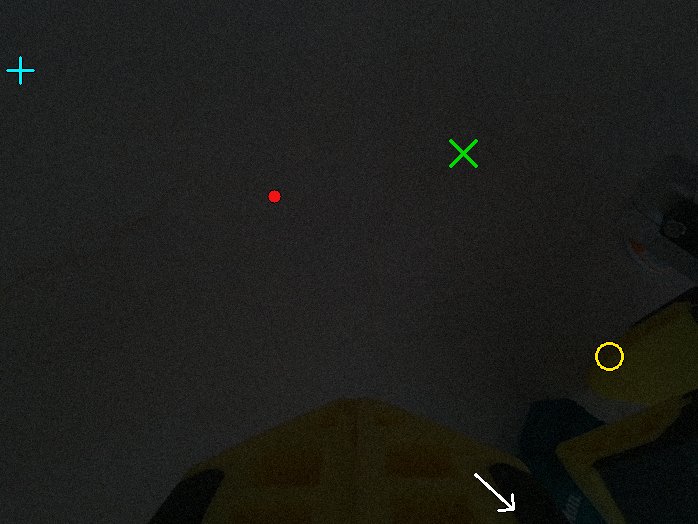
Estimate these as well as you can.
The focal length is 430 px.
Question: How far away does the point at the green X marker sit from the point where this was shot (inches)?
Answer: approx. 10.3 inches

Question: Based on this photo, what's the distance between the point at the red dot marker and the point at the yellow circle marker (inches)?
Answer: approx. 7.5 inches

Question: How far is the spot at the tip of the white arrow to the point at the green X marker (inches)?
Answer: approx. 9.3 inches

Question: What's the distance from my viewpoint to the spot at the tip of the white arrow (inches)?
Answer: approx. 2.1 inches

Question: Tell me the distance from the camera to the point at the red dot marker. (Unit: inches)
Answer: approx. 8.5 inches

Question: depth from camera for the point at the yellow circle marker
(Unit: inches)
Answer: approx. 8.6 inches

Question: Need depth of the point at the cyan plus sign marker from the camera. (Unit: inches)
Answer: approx. 7.9 inches

